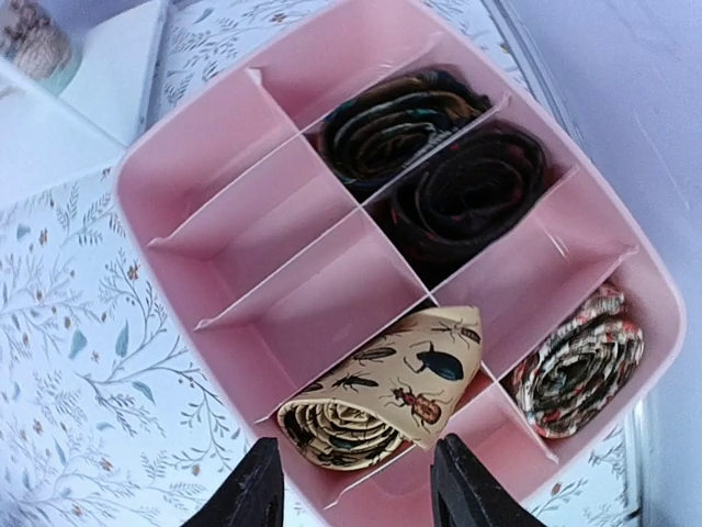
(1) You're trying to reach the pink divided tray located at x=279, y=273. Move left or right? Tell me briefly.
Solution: Left, as far as I can tell.
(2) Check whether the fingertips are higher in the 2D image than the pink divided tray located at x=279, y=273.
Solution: Nope.
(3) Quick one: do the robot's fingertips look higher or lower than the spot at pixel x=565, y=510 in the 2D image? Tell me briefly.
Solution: In the 2D image, the robot's fingertips appear higher than the spot at pixel x=565, y=510.
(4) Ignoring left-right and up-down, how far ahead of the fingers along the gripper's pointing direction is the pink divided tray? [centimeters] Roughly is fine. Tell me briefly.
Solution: 12 centimeters in the pointing direction.
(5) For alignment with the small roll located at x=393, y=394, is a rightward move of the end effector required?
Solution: Yep.
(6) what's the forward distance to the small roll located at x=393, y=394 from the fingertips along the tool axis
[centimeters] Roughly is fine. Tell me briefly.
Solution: Looks like 5 centimeters.
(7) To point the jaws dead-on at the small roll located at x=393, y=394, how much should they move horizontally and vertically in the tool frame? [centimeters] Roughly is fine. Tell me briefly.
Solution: It's 2 centimeters to the right and 3 centimeters down.
